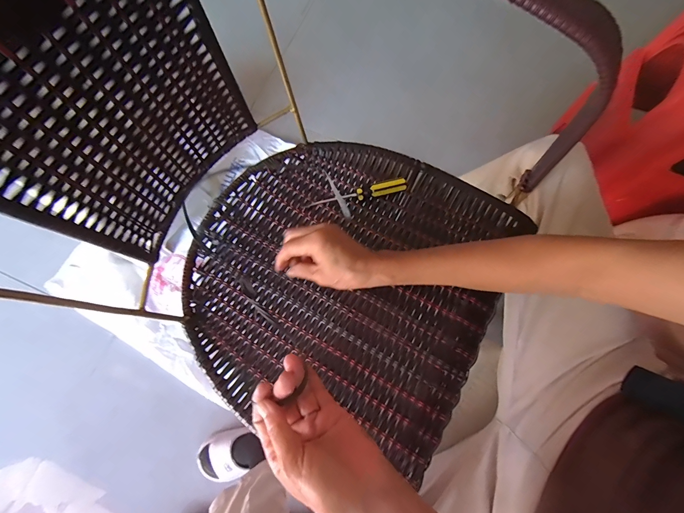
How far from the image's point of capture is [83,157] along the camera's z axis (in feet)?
0.838

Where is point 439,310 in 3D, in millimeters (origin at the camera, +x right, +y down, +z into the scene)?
(125, 69, 401)

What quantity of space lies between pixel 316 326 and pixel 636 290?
313mm

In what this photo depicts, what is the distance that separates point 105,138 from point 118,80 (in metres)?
0.048

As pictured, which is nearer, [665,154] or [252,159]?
[665,154]

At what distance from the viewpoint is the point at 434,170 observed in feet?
1.487

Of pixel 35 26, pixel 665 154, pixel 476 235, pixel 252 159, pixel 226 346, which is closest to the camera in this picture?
pixel 35 26

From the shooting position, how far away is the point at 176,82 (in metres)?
0.293

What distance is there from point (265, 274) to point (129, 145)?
0.668 feet

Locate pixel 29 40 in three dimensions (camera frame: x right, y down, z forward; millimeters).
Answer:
(-201, -140, 202)

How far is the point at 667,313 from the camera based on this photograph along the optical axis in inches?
9.96

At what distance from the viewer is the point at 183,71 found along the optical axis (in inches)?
11.58

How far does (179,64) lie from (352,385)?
379mm

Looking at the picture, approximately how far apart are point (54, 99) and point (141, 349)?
71.9 centimetres

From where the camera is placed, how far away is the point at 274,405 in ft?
0.822

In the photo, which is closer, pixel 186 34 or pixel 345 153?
pixel 186 34

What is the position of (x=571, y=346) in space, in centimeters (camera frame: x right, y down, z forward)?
(29.9, 11.8, 41.0)

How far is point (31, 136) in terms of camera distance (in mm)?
224

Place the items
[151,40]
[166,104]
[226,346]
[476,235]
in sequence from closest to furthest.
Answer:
[151,40]
[166,104]
[226,346]
[476,235]

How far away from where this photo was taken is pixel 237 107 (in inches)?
14.20

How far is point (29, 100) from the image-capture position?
214 mm

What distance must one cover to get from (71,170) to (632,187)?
91.4 centimetres
